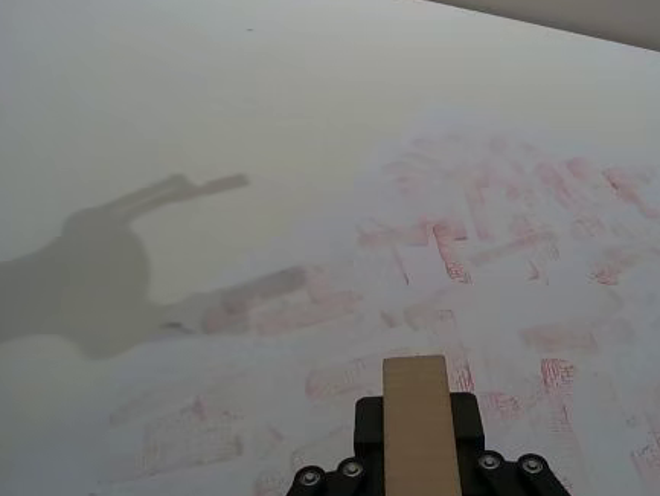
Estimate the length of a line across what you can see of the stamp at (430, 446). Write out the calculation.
Physical span: about 1.8 cm
Endpoints: (383, 448), (456, 445)
Span in pixels = sqrt((456 - 383)^2 + (448 - 445)^2) = 73 px
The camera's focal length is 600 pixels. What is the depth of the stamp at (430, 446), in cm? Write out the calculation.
Distance = focal length * physical span / span in pixels = 600 * 1.8 / 73 = 14.8 cm
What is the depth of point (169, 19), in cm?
47.2
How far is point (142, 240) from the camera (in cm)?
25.8
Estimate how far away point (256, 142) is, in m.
0.325
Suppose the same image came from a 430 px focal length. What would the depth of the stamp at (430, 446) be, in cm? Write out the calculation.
Distance = focal length * physical span / span in pixels = 430 * 1.8 / 73 = 10.6 cm
